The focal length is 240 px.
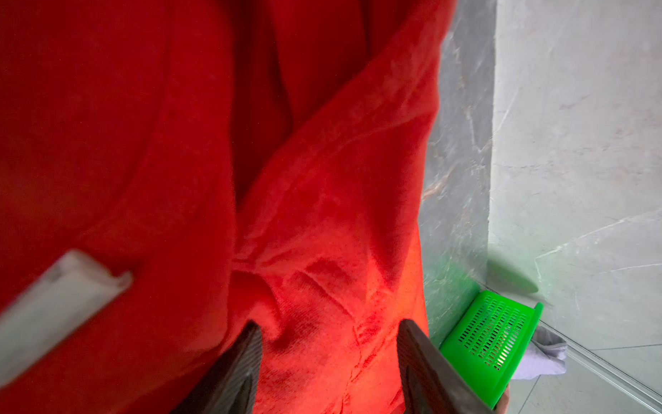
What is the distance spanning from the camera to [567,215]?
25.7 cm

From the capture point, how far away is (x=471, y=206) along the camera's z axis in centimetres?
22.5

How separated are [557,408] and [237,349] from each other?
931mm

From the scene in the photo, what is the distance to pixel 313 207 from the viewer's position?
0.267ft

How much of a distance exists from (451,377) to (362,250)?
0.052 metres

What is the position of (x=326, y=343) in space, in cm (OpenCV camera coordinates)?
(-0.2, 6.2, 11.9)

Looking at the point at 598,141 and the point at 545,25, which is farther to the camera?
the point at 598,141

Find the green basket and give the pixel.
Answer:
(491, 341)

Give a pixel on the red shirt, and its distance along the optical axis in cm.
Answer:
(134, 144), 5.1 cm

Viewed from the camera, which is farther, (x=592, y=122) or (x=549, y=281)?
(x=549, y=281)

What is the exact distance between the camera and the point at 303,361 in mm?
115

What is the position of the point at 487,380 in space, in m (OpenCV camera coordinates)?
(0.248, 0.258, 0.392)

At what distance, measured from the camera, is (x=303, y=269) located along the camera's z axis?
0.095 metres

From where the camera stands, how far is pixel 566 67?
149 mm

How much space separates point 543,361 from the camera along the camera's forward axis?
480 millimetres

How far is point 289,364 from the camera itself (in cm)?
11.1

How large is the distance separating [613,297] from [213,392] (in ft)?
1.658

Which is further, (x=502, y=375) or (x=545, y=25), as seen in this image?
(x=502, y=375)

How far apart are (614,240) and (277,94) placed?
1.177 ft
